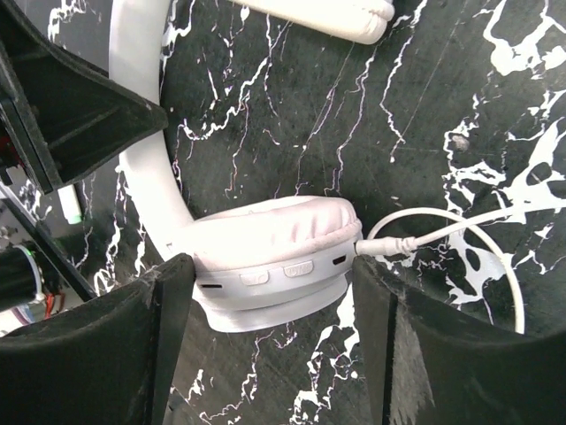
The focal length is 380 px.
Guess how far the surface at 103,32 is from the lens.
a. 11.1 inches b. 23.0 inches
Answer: a. 11.1 inches
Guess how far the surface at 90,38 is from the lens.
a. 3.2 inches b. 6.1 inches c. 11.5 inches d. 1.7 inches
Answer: c. 11.5 inches
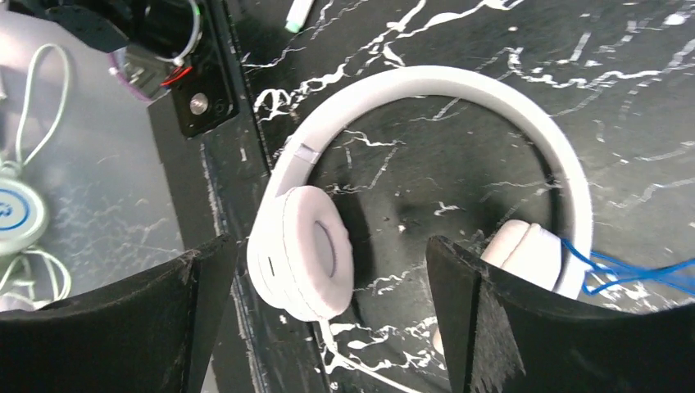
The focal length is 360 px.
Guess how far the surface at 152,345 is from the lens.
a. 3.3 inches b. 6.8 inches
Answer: a. 3.3 inches
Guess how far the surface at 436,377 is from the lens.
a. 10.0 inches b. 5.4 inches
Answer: a. 10.0 inches
